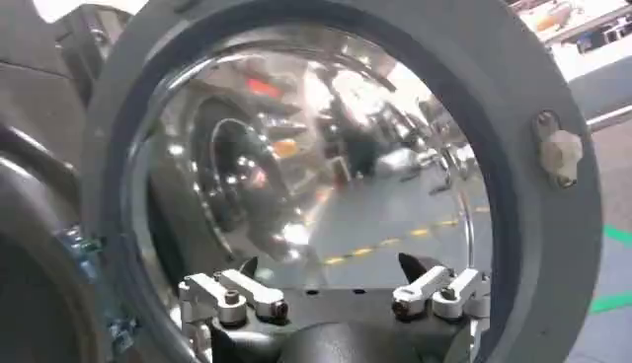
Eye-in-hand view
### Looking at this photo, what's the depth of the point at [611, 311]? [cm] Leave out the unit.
75.2

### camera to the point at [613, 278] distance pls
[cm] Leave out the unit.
85.2

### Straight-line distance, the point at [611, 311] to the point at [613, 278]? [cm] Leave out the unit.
14.7

